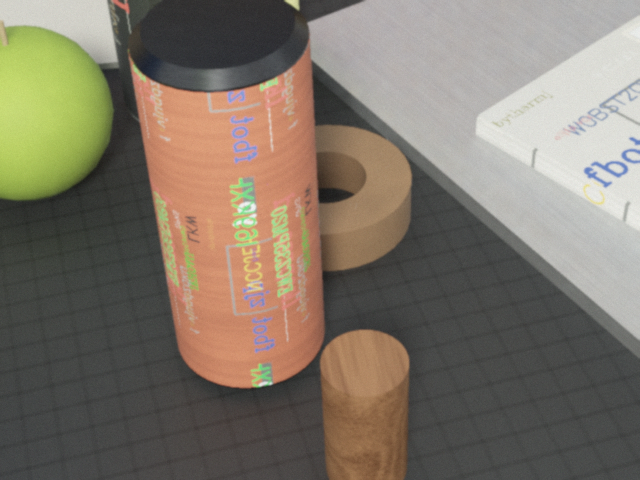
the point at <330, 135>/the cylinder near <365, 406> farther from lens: The point at <330, 135>.
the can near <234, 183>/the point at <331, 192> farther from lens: The point at <331, 192>.
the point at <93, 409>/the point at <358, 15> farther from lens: The point at <358, 15>.
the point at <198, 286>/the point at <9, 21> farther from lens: The point at <9, 21>.
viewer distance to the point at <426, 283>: 0.463 m.
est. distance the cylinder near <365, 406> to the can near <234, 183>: 0.076 m.
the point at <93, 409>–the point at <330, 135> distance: 0.152 m.
